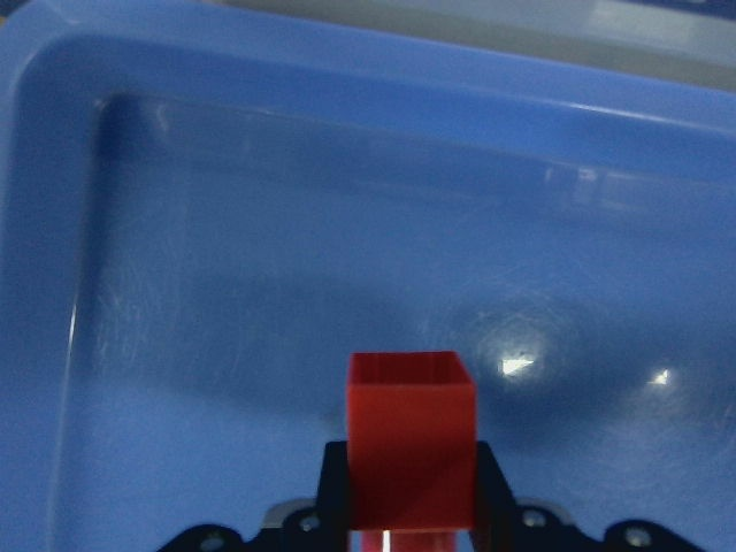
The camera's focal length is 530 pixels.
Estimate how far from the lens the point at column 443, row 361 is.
16.3 cm or so.
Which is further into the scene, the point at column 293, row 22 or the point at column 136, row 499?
The point at column 136, row 499 is more distant.
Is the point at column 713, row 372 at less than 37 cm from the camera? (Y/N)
Y
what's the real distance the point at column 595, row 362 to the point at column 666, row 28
roughly 12.8 cm
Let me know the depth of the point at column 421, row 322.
About 20.3 cm from the camera.
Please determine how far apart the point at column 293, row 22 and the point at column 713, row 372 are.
Looks like 20.2 cm.
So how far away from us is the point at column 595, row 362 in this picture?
I'd estimate 20.7 cm.
